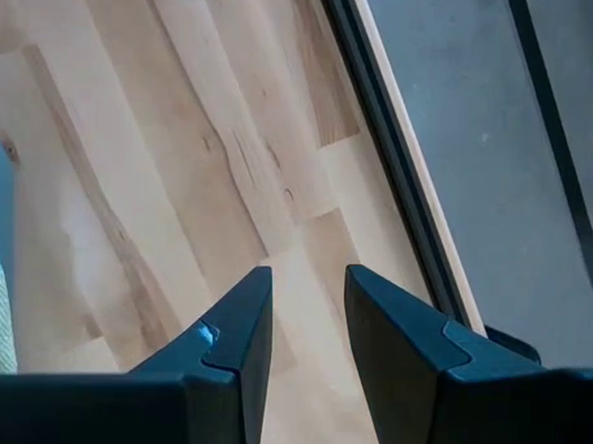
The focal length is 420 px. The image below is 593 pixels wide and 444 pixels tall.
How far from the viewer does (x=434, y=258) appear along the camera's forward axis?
393mm

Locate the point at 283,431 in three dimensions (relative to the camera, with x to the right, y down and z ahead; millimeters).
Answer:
(-12, 183, 372)

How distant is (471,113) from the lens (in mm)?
1472

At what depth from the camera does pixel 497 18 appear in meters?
1.501

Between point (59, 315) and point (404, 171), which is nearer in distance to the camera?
point (59, 315)

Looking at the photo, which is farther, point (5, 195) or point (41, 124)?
point (41, 124)

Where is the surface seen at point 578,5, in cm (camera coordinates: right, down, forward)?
(105.0, -80.8, 160.9)

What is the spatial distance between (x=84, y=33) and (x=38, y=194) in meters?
0.129

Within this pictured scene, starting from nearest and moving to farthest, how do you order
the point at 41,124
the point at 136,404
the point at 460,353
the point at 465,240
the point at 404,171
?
1. the point at 136,404
2. the point at 460,353
3. the point at 41,124
4. the point at 404,171
5. the point at 465,240

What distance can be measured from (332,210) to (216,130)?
0.398 ft

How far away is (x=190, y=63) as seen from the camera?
0.341 metres

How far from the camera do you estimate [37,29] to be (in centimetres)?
30.7

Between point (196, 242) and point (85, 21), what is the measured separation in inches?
7.53

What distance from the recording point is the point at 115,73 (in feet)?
1.064

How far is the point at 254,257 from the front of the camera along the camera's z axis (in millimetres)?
360

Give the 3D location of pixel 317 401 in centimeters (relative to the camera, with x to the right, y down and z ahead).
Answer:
(1.8, 16.0, 38.1)

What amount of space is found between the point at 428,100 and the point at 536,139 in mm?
470

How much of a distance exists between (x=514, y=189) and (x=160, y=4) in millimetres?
1492

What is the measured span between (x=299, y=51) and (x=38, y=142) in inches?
8.75

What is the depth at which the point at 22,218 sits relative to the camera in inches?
12.10

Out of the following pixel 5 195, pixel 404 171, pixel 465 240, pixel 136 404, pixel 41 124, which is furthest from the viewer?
pixel 465 240

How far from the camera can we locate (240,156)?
354mm

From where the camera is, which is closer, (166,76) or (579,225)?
(166,76)
